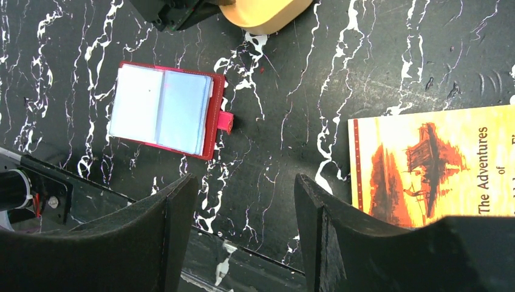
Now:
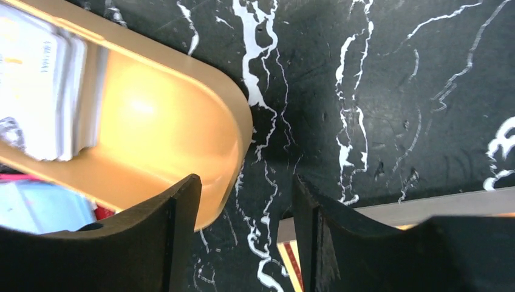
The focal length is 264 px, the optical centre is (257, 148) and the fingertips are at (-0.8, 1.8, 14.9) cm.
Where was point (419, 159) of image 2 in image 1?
[460, 76]
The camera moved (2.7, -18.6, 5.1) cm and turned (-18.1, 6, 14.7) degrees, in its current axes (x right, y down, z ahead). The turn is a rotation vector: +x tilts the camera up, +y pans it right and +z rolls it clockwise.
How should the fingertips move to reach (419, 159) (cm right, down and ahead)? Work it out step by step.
Same point in image 1: (460, 76)
Lens distortion: small
Without the rotation = (460, 76) rotated by (18.1, -6, -14.7) degrees = (413, -70)
Disparity in y = -70 − 159 = -229 px
Pixels from centre = -70 − 148 = -218 px
Depth = (focal length × move down − pixels from centre × move ahead) ÷ disparity = (264 × (-18.6) − (-218) × 5.1) ÷ (-229) = (-4910.4 − (-1111.8)) ÷ (-229) = -3798.6 ÷ (-229) = 16.6 cm
Right of the camera = (x − centre x) × depth ÷ focal length = (419 − 257) × 16.6 ÷ 264 = 10.2 cm
Down from the camera = (y − centre y) × depth ÷ focal length = (159 − 148) × 16.6 ÷ 264 = 0.7 cm
Offset = (right, down, depth) − fingertips = (10.2, 0.7, 16.6) − (-0.8, 1.8, 14.9) = (11.0, -1.1, 1.7) cm
If I closed now, would that point be between the fingertips? no
